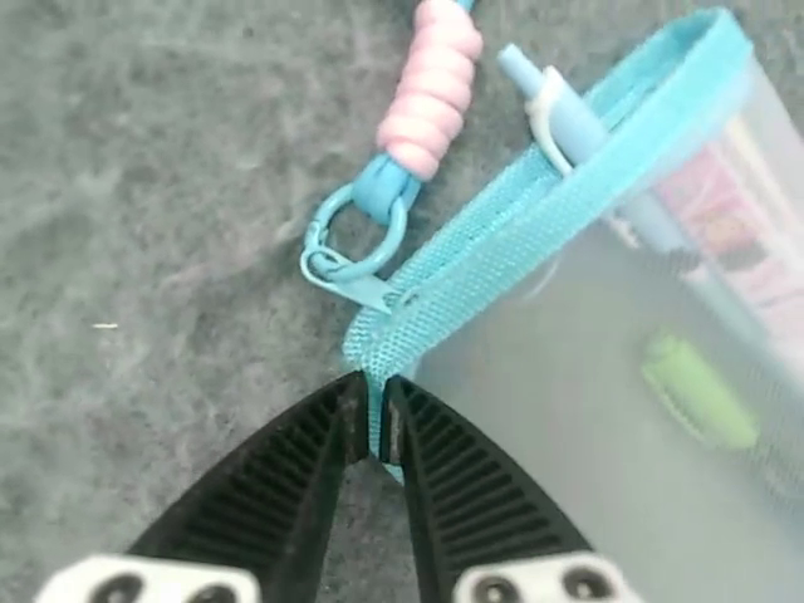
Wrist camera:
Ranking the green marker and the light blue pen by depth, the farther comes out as the green marker.
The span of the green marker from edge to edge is 1.7 cm.
